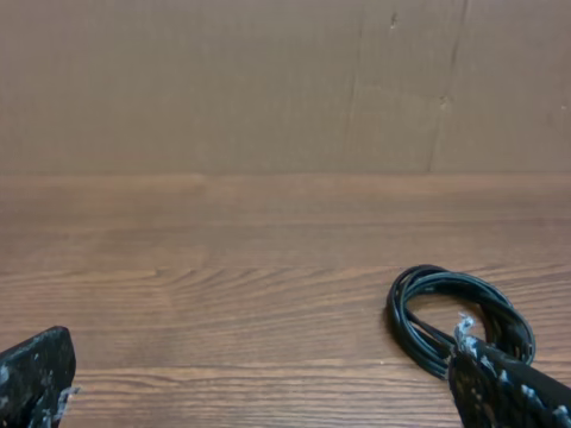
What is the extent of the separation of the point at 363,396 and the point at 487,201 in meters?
0.394

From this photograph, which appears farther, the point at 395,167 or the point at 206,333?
the point at 395,167

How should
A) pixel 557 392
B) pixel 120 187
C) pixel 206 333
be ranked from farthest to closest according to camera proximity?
pixel 120 187 > pixel 206 333 > pixel 557 392

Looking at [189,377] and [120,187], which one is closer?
[189,377]

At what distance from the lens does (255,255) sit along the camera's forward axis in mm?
424

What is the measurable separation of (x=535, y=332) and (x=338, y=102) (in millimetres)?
386

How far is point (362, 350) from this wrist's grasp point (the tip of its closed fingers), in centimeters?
24.3

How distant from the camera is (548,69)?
591 mm

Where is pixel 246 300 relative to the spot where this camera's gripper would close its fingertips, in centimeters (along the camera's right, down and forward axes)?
(-3.1, 4.7, 26.6)

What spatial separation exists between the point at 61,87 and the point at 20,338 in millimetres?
374

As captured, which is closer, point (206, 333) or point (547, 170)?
point (206, 333)

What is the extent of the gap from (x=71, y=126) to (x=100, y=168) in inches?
2.87

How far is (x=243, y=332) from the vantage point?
12.82 inches

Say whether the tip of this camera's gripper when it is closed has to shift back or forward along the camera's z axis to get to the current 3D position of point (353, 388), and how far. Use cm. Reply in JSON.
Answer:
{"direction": "forward", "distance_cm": 18.9}

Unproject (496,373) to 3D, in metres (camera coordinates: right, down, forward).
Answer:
(0.042, 0.032, 0.079)

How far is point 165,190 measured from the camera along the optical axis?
554 millimetres

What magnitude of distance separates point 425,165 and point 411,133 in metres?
0.065

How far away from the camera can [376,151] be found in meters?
0.627

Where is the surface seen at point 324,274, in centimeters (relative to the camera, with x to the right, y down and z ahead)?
(3.9, 6.2, 40.1)

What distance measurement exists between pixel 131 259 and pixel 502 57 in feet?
1.907

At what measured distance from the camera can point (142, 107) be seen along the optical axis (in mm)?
555

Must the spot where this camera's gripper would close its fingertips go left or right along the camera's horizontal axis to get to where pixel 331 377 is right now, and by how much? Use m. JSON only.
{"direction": "right", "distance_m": 0.040}

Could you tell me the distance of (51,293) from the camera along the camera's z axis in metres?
0.355

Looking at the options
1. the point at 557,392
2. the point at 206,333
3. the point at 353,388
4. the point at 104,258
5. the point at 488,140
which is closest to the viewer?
the point at 557,392

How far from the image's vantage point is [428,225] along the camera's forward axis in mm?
497

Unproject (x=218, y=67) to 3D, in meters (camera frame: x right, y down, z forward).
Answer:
(-0.095, -0.207, 0.540)

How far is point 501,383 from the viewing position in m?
0.077
